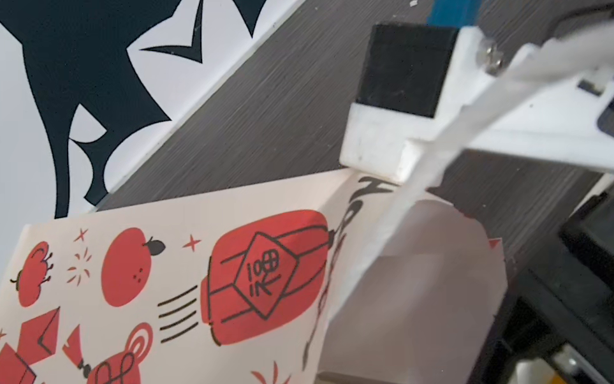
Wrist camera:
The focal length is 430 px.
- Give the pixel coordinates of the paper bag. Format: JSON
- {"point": [113, 339]}
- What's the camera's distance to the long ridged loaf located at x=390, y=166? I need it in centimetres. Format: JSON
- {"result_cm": null}
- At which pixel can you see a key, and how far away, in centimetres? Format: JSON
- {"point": null, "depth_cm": null}
